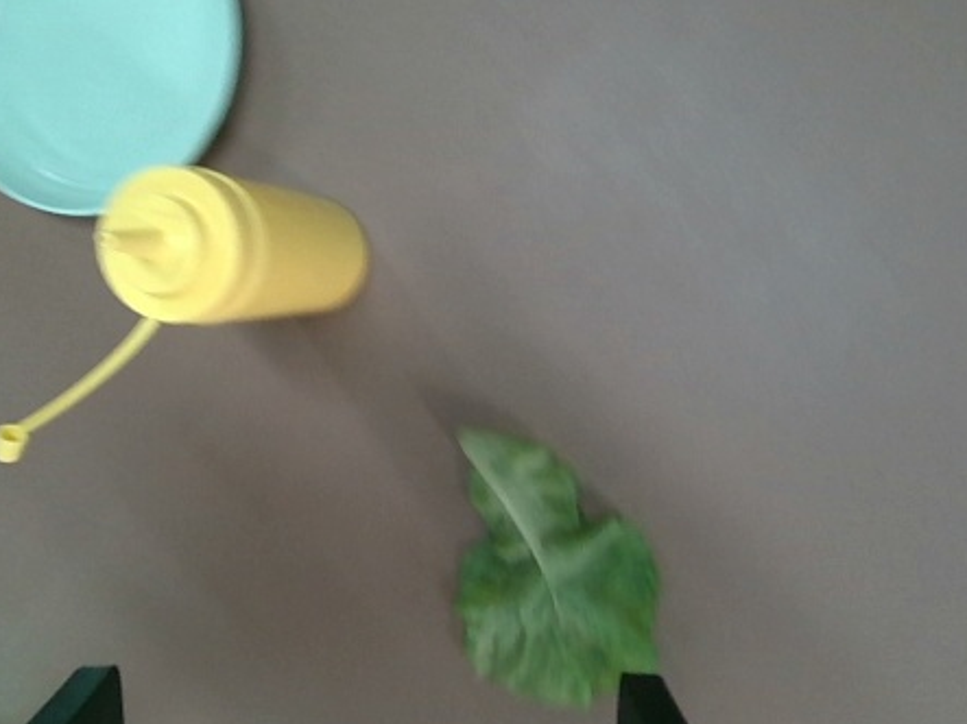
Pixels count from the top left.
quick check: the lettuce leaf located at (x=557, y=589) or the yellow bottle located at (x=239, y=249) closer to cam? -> yellow bottle
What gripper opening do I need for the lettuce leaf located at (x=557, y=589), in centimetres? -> 11.0
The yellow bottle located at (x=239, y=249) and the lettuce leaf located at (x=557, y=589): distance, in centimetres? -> 25.7
